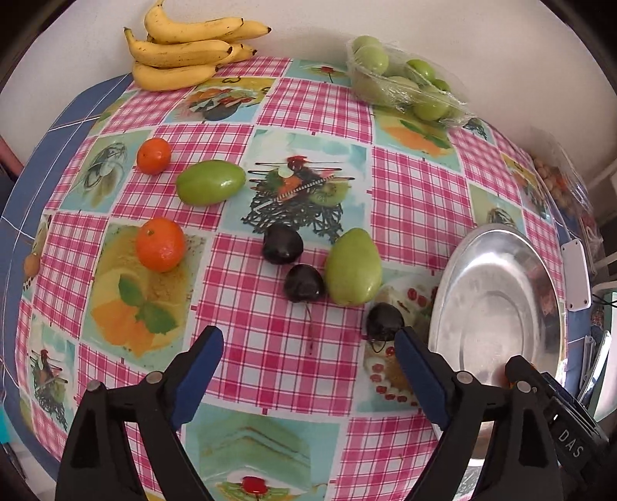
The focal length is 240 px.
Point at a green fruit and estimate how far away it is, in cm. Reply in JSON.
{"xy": [352, 275], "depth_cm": 14.5}
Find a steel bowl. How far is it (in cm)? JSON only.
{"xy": [496, 308], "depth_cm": 18.5}
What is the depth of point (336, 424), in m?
0.145
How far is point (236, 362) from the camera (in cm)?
15.3
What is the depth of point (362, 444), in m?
0.140
